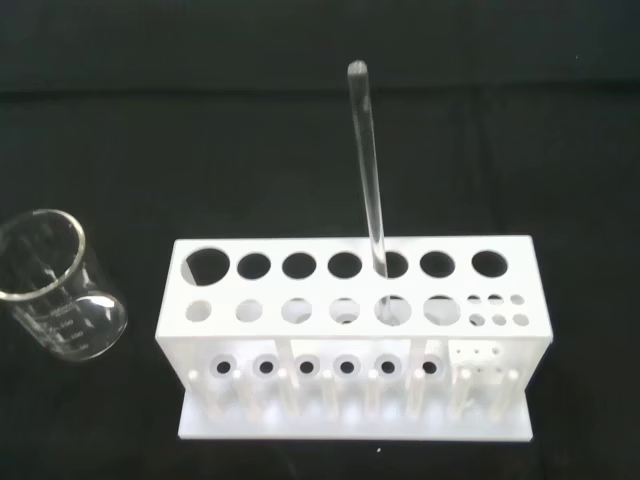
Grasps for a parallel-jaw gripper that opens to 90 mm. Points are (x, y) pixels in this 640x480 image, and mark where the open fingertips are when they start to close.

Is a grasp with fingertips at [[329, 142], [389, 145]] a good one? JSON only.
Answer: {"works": true}

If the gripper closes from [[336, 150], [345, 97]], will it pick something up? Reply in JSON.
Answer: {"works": true}

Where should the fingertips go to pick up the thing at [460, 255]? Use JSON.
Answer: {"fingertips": [[348, 100], [348, 149]]}

